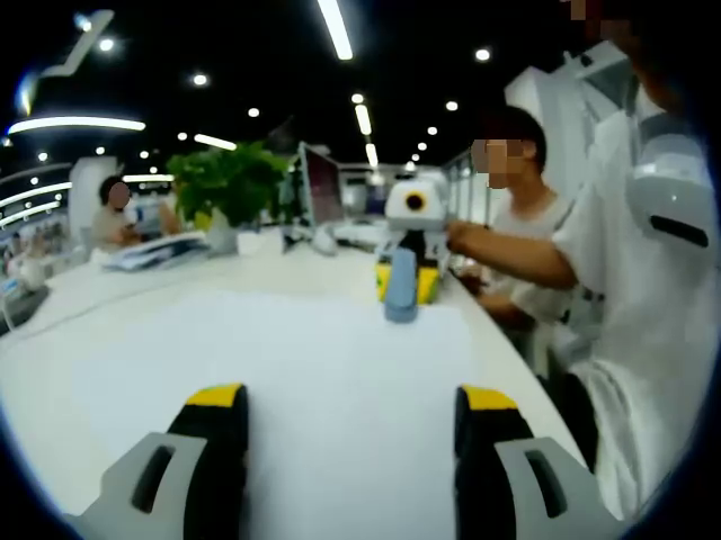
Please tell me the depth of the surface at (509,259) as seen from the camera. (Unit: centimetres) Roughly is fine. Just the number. 35
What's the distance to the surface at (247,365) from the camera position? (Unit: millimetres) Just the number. 141
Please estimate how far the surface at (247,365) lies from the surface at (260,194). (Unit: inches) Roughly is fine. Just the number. 16
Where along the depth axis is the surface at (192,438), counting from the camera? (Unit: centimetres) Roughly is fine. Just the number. 5
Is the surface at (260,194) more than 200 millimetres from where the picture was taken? Yes.
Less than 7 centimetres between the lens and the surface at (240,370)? No.
